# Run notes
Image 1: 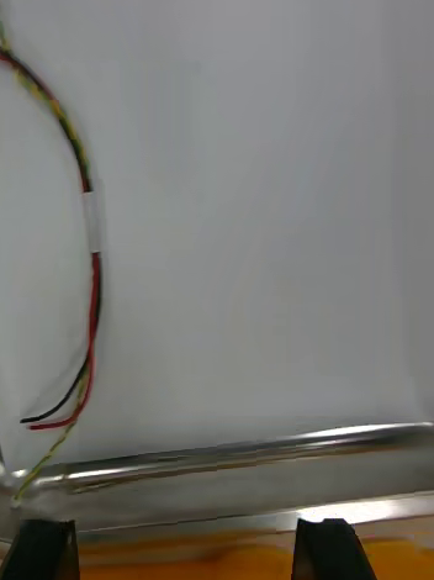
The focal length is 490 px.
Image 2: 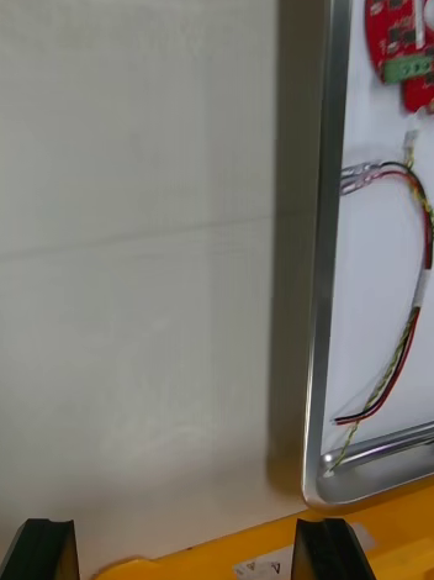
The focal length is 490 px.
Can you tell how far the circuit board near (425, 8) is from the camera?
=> around 8.9 inches
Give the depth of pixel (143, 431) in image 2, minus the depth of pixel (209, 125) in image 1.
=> 3.0 inches
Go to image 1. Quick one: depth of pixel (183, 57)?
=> around 7.1 inches
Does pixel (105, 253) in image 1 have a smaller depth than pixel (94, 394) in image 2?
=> yes
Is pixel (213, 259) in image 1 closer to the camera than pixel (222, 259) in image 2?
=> yes
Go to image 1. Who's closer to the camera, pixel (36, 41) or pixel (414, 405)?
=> pixel (36, 41)
